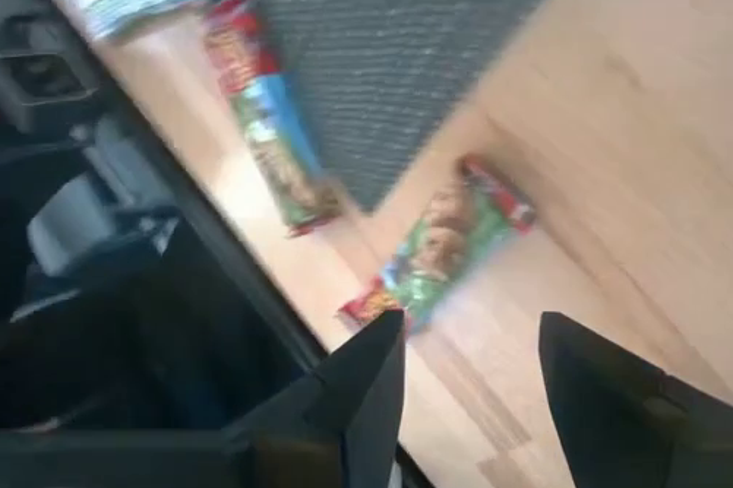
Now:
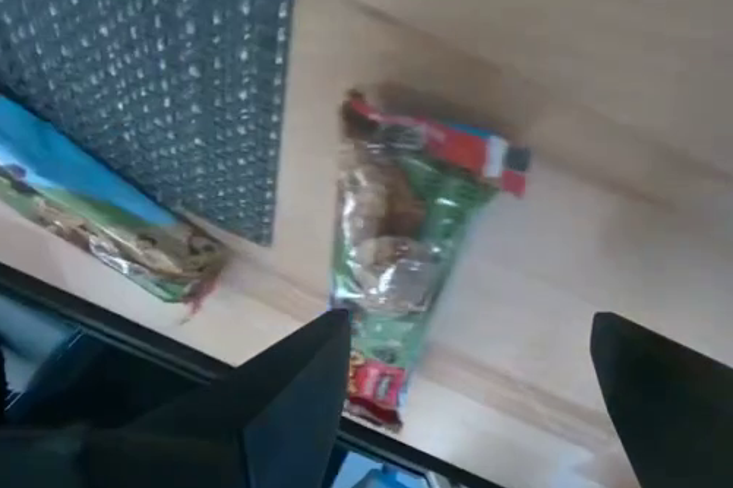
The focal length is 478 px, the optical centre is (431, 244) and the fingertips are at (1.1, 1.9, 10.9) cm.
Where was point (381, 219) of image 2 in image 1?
[449, 219]
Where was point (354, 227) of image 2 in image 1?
[433, 217]
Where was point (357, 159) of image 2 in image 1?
[453, 185]
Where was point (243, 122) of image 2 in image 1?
[400, 143]
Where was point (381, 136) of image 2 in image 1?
[471, 178]
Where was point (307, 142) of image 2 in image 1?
[431, 166]
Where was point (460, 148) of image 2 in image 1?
[506, 199]
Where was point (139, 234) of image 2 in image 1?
[304, 175]
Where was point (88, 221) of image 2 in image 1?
[279, 156]
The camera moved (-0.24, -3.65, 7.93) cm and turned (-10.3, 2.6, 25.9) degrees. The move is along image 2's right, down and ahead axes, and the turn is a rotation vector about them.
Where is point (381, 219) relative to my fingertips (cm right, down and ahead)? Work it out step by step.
Same point in image 1: (449, 219)
Lens distortion: small
With the camera's turn undone = (449, 219) rotated by (10.3, -2.6, -25.9) degrees = (396, 133)
Shift in y = 133 - 219 = -86 px
Pixels from centre = 133 - 244 = -111 px
Depth = (focal length × move down - pixels from centre × move ahead) / shift = (478 × (-3.65) - (-111) × 7.93) / (-86) = (-1744.7 - (-880.23)) / (-86) = -864.47 / (-86) = 10.1 cm
Right of the camera = (x - centre x) × depth / focal length = (381 - 431) × 10.1 / 478 = -1.1 cm
Down from the camera = (y - centre y) × depth / focal length = (219 - 244) × 10.1 / 478 = -0.5 cm
Offset = (right, down, depth) - fingertips = (-1.1, -0.5, 10.1) - (1.1, 1.9, 10.9) = (-2.2, -2.4, -0.8) cm
If I closed now, would that point be between the fingertips? no
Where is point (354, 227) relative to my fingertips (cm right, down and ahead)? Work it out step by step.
Same point in image 1: (433, 217)
Lens distortion: small
With the camera's turn undone = (433, 217) rotated by (10.3, -2.6, -25.9) degrees = (380, 139)
Shift in y = 139 - 227 = -88 px
Pixels from centre = 139 - 244 = -105 px
Depth = (focal length × move down - pixels from centre × move ahead) / shift = (478 × (-3.65) - (-105) × 7.93) / (-88) = (-1744.7 - (-832.65)) / (-88) = -912.05 / (-88) = 10.4 cm
Right of the camera = (x - centre x) × depth / focal length = (354 - 431) × 10.4 / 478 = -1.7 cm
Down from the camera = (y - centre y) × depth / focal length = (227 - 244) × 10.4 / 478 = -0.4 cm
Offset = (right, down, depth) - fingertips = (-1.7, -0.4, 10.4) - (1.1, 1.9, 10.9) = (-2.8, -2.3, -0.5) cm
If I closed now, would that point be between the fingertips? no
